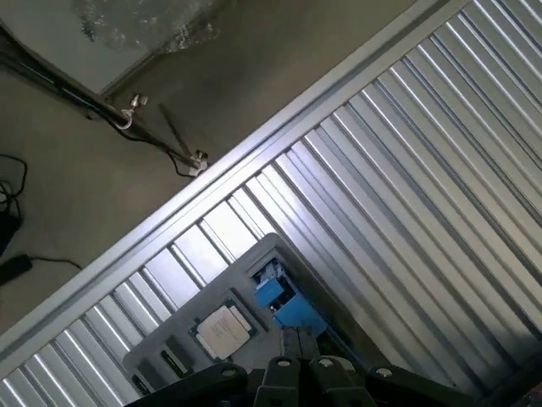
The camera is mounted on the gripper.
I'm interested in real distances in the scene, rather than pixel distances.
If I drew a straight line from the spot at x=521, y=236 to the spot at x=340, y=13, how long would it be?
115.7 cm
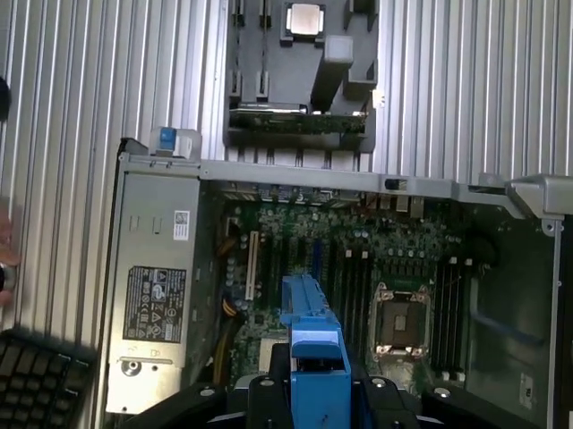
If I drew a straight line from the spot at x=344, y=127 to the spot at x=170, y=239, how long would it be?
24.8 cm
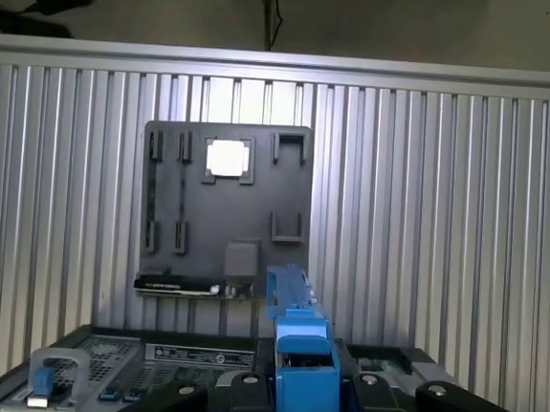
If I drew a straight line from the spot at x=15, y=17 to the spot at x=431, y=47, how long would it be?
145.5 cm
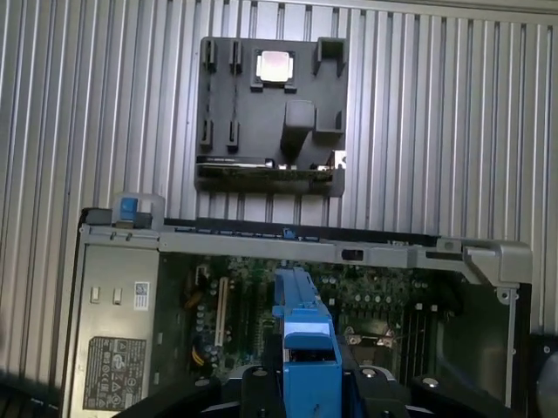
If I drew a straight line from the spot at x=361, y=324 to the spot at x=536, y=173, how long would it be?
33.3 cm
